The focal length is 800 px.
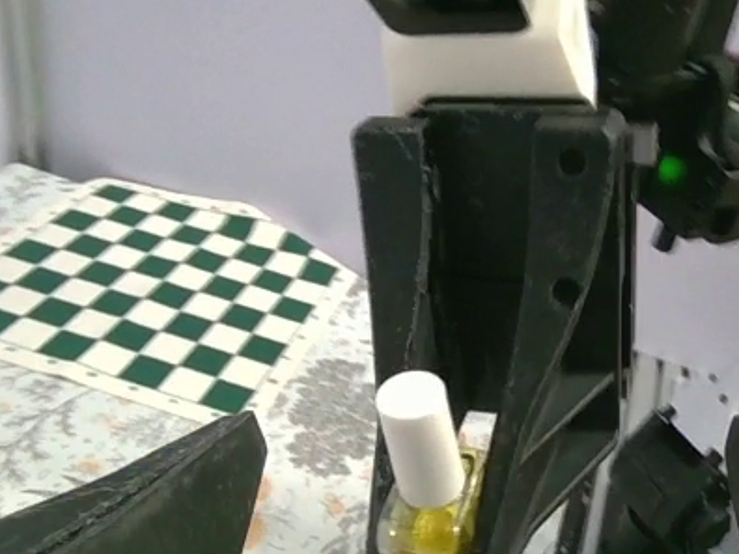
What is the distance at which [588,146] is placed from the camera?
7.68 inches

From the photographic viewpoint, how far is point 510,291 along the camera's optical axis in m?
0.234

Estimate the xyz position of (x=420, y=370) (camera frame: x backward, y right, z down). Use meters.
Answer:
(-0.215, 0.014, 0.025)

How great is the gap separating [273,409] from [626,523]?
1.038 ft

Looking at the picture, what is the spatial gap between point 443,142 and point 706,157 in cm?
13.4

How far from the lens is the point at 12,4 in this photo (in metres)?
0.934

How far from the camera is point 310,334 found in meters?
0.811

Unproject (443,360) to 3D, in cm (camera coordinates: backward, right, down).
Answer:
(-22.6, 2.1, 2.4)

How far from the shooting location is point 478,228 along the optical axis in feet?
0.755

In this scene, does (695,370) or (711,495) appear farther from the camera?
(695,370)

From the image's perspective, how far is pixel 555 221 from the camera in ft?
0.658

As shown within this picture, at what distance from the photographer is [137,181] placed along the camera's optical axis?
1.016 meters

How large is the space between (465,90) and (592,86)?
0.036m

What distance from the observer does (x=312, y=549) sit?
0.594 meters

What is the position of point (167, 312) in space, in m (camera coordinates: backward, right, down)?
(-0.810, -0.190, 0.036)

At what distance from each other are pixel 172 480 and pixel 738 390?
477mm

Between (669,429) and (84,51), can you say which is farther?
(84,51)

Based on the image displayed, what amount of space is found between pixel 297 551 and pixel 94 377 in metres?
0.247

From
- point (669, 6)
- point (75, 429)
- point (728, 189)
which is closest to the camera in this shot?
point (669, 6)

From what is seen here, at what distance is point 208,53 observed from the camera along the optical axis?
901 millimetres

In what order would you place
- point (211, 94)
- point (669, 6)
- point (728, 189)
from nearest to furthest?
point (669, 6) → point (728, 189) → point (211, 94)

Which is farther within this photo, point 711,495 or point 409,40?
point 711,495

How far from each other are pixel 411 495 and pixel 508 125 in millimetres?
100
